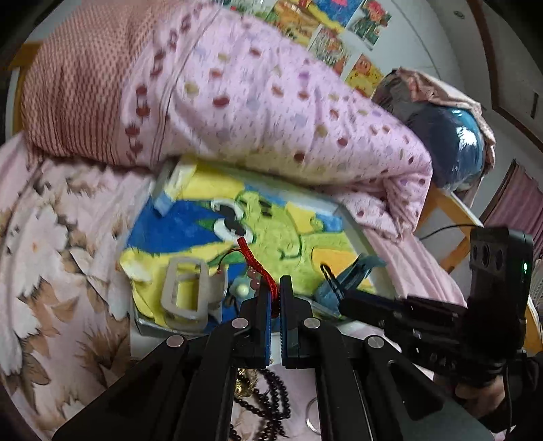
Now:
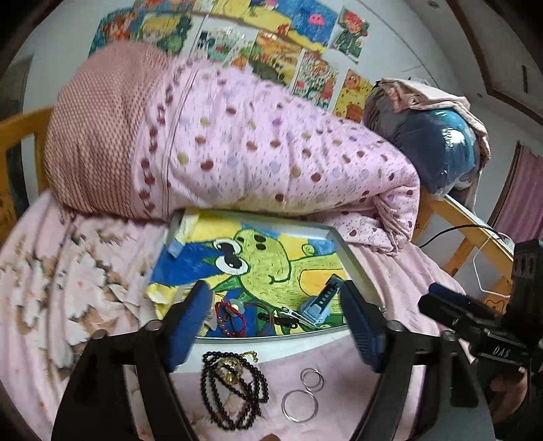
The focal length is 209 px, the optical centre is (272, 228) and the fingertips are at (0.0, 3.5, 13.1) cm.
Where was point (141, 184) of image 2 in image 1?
[131, 116]
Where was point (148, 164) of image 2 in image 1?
[146, 90]
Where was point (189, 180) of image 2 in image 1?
[195, 115]
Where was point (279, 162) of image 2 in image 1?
[306, 115]
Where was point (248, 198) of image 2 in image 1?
[263, 151]
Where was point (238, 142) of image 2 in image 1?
[262, 84]
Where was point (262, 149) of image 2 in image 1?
[288, 97]
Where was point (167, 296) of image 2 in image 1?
[150, 270]
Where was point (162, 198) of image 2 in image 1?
[155, 136]
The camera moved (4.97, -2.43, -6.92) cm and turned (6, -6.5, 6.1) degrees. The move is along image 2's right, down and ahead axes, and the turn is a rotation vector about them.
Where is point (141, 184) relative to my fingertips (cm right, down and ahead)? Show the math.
In image 1: (131, 116)
Lens distortion: too large to triangulate
Depth by eye ≈ 27.1 cm
Right of the camera ≈ -20.2 cm
Down from the camera ≈ -6.9 cm
Offset = (right, down, depth) - fingertips = (-20.2, -6.9, 27.1) - (0.0, 3.5, 13.1) = (-20.2, -10.4, 14.0) cm
Is that point where the fingertips would close? no
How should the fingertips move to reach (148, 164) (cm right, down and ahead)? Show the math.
In image 1: (146, 90)
Lens distortion: too large to triangulate
Depth by eye ≈ 26.3 cm
Right of the camera ≈ -18.6 cm
Down from the camera ≈ -9.7 cm
Offset = (right, down, depth) - fingertips = (-18.6, -9.7, 26.3) - (0.0, 3.5, 13.1) = (-18.6, -13.2, 13.2) cm
Is that point where the fingertips would close? no
